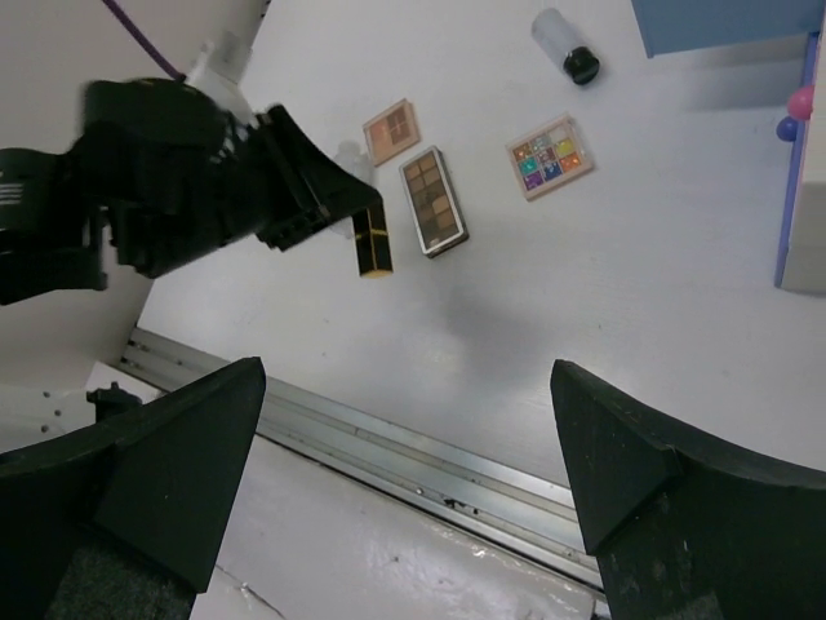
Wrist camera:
Relative to the colourful palette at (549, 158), is steering to the right a move toward or away from it?
1: away from
2: toward
2: toward
If you swept your gaze across the photo from one side edge to the other, which edge, left or right, should you start from to reach the colourful palette as early as possible?
1: right
2: left
1: right
